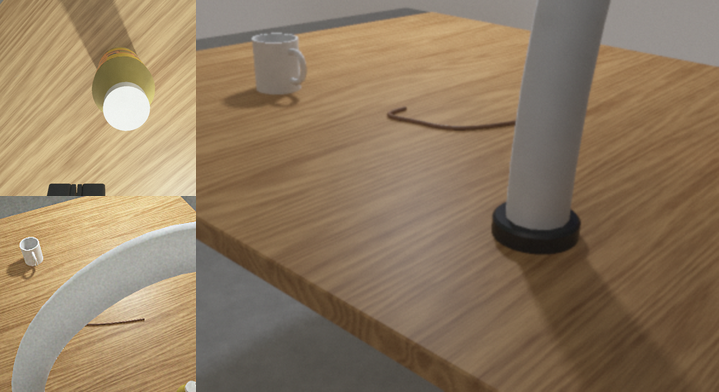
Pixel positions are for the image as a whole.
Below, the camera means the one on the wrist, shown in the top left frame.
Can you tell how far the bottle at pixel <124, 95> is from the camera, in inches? Close to 6.5 in.
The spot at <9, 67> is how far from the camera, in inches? The depth is 13.2 in.
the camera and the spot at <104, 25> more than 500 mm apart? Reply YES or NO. NO
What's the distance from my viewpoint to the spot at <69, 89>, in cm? Somewhere near 33.9 cm.
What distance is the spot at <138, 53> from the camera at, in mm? 322 mm or so.
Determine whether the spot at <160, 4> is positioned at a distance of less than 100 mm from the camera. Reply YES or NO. NO
